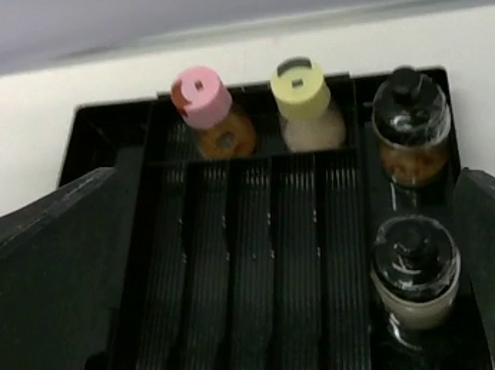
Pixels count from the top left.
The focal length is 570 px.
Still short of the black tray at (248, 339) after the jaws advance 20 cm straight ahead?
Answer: No
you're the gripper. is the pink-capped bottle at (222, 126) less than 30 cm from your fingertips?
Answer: No
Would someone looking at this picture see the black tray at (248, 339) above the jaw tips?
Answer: No.
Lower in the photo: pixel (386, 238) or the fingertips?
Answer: In the photo, pixel (386, 238) appears lower than the fingertips.
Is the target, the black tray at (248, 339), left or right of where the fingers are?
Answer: Hmm, left.
